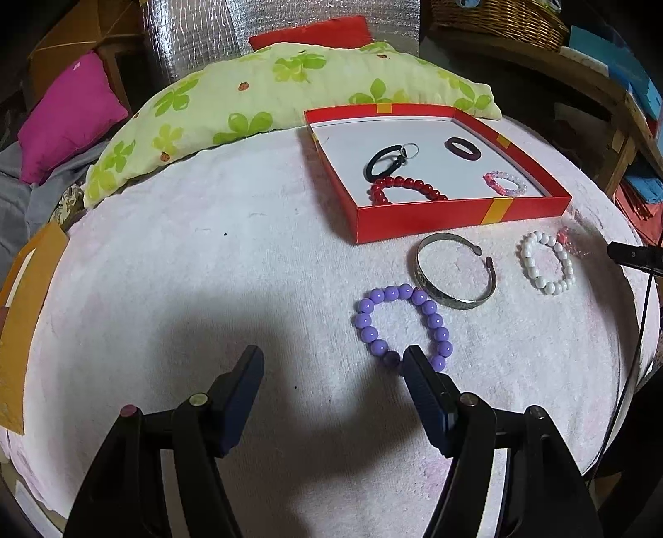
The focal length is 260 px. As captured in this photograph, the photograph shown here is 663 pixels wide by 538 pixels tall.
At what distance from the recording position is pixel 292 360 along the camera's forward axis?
0.140 metres

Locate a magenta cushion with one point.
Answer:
(70,116)

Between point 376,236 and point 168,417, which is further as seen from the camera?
point 376,236

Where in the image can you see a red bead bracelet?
(408,182)

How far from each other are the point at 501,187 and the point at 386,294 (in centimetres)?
18.8

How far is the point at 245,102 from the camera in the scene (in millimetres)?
309

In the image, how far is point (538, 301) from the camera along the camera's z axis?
0.143m

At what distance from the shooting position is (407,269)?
169 mm

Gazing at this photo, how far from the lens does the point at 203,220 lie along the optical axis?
224 mm

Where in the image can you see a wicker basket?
(497, 16)

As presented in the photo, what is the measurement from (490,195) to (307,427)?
258mm

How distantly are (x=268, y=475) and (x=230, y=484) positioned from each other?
0.080 ft

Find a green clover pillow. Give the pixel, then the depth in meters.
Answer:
(248,111), 0.316 meters

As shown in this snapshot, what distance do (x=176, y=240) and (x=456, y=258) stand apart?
0.806ft

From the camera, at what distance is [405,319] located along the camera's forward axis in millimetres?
149

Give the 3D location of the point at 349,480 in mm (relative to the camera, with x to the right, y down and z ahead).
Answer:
(9, 100, 101)

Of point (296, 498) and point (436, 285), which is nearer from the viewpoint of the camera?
point (296, 498)

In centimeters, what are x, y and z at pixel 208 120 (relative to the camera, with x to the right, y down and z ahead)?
(-19.6, -26.1, 30.8)

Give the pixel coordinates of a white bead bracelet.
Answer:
(528, 265)

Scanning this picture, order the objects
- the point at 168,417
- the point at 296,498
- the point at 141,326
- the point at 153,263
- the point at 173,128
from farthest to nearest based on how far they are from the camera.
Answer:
the point at 173,128, the point at 153,263, the point at 141,326, the point at 296,498, the point at 168,417

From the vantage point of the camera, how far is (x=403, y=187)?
21.5 centimetres

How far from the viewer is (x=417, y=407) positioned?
0.092 meters

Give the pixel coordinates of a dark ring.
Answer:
[451, 147]
